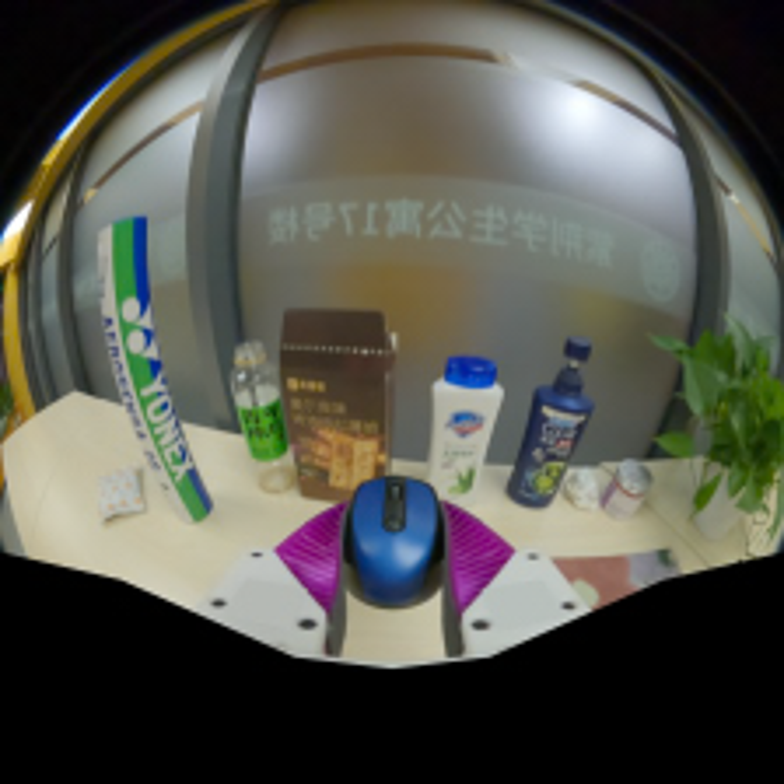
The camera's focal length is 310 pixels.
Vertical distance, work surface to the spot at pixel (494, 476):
0 centimeters
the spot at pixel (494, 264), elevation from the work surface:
30 centimeters
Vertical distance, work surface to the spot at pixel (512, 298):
25 centimeters
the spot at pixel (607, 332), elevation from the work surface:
22 centimeters
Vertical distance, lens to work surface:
32 centimeters
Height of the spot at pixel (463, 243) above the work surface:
33 centimeters
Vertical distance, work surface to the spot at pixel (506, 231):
36 centimeters
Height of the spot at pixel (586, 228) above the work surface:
40 centimeters
